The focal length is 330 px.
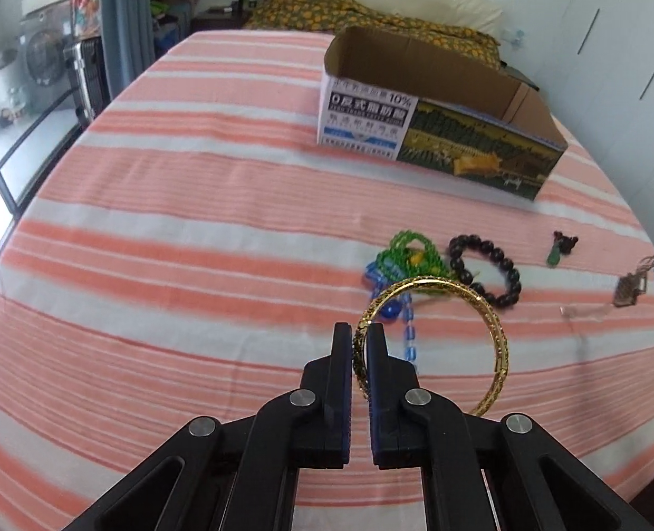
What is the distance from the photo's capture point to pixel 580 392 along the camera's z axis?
0.197 metres

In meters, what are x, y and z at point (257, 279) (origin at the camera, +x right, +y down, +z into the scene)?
(-0.049, 0.010, 0.223)

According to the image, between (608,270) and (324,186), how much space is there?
0.362 metres

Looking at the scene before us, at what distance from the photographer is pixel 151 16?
4.071ft

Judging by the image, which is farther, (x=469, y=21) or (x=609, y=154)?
(x=469, y=21)

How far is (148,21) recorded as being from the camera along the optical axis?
1.225m

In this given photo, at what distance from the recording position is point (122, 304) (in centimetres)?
19.2

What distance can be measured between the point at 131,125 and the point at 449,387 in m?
0.416

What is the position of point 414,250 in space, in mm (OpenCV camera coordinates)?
(70, -12, 255)

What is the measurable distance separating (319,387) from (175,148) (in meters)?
0.300

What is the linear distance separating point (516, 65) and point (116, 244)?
3.150 meters

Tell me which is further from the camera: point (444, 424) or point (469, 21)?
point (469, 21)

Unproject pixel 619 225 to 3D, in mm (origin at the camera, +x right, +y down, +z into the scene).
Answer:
(466, -58, 362)

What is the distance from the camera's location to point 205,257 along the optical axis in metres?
0.227

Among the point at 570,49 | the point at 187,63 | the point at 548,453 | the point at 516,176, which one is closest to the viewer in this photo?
the point at 548,453

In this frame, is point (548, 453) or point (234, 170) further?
point (234, 170)

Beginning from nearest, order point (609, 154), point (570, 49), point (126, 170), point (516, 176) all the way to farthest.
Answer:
1. point (126, 170)
2. point (516, 176)
3. point (609, 154)
4. point (570, 49)

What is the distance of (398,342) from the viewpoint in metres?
0.210

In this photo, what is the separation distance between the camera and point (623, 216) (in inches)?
14.96

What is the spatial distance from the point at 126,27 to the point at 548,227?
190.5 centimetres

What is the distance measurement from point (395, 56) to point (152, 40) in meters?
1.774

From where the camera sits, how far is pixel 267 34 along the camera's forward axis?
0.578m

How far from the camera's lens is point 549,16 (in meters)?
1.647
